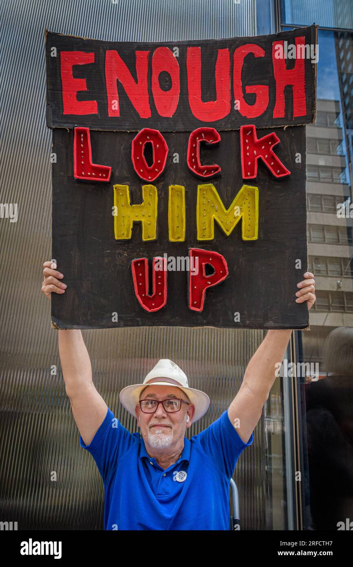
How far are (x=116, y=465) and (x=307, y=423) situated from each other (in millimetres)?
1832

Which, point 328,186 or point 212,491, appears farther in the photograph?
point 328,186

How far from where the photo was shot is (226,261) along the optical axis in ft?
9.05

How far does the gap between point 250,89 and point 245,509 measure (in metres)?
3.26

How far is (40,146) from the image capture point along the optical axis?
425 cm

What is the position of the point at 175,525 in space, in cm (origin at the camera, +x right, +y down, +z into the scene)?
(-1, 140, 261)

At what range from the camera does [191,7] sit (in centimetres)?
441

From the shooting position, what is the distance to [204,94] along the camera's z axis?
2924 millimetres

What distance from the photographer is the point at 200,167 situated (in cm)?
280

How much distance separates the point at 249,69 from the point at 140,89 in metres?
0.72

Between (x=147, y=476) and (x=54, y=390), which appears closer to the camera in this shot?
(x=147, y=476)

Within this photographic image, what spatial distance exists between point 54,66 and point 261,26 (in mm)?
2452

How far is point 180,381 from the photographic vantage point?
296 cm

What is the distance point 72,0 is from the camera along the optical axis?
4.45m

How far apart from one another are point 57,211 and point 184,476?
5.90ft

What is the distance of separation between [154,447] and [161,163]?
1.76 m

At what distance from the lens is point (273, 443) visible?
3861mm

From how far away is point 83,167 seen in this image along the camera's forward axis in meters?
2.79

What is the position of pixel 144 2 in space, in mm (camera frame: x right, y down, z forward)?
(-310, -2762, 4438)

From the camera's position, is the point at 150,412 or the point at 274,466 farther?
the point at 274,466

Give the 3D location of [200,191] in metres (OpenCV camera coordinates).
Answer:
(0.15, -0.57, 2.81)
